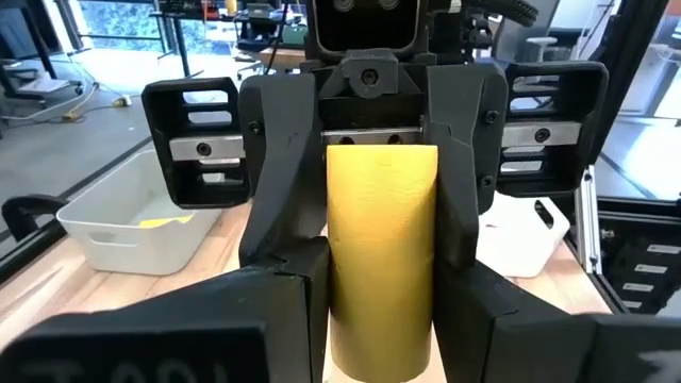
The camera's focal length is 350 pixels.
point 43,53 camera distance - 359 cm
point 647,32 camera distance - 41 cm
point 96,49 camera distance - 446 cm
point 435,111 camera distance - 11 cm
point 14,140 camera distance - 270 cm
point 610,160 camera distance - 276 cm
